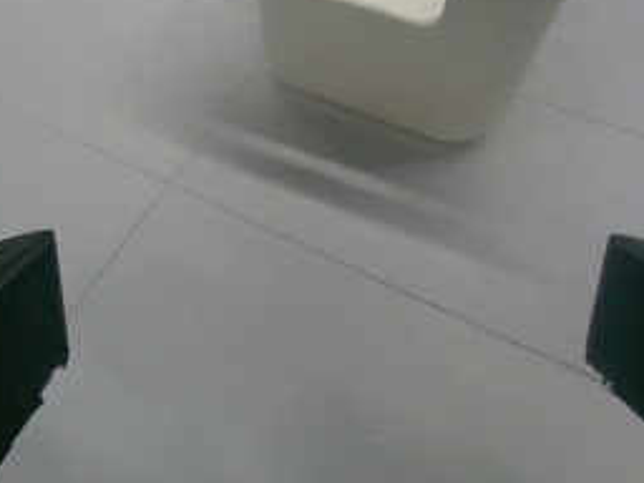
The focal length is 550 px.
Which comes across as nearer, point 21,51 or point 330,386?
point 330,386

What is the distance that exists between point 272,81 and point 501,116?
86mm

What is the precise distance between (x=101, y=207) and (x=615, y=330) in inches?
6.17

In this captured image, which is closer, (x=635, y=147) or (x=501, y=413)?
(x=501, y=413)

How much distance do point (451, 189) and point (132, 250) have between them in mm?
110

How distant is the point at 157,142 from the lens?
19.9cm

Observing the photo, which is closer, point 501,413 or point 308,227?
point 501,413

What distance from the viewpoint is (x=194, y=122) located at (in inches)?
7.99

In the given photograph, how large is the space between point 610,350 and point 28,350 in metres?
0.093

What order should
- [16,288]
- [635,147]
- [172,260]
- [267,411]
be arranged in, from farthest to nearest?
[635,147] → [172,260] → [267,411] → [16,288]

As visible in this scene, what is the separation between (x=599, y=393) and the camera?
0.528 feet

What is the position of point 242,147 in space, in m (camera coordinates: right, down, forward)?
(-0.029, -0.035, 0.198)

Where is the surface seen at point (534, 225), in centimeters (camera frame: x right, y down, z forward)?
(6.9, -0.6, 18.5)

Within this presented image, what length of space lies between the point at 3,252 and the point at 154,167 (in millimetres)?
121

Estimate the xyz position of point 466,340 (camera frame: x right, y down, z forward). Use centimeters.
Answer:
(4.2, 2.9, 16.7)

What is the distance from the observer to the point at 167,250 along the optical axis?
178 mm

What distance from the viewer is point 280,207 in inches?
7.35

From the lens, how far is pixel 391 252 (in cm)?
17.9

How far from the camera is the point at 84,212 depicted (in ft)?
0.604

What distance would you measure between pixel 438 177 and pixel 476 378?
6.9 centimetres

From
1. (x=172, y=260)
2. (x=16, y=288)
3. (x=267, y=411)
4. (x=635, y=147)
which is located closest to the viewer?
(x=16, y=288)

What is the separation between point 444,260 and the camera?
0.179m

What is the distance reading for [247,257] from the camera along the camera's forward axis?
17.7 cm
